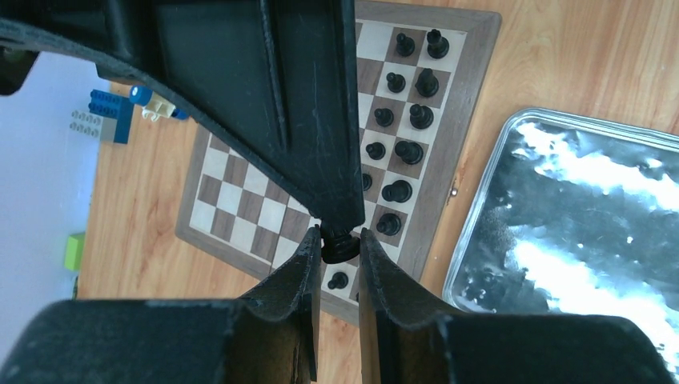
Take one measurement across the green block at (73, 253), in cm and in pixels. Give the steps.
Actual size ~ 5.4 cm
Edges: (71, 270), (76, 235)
Apparent size = sqrt((76 - 71)**2 + (270 - 235)**2) = 35 px
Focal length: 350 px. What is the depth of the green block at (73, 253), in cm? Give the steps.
Depth = focal length * actual size / apparent size = 350 * 5.4 / 35 = 54.0 cm
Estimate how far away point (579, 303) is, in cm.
26.5
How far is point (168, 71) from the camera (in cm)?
10.0
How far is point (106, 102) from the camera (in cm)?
46.4
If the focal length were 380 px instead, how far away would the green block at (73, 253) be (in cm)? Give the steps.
Depth = focal length * actual size / apparent size = 380 * 5.4 / 35 = 58.6 cm
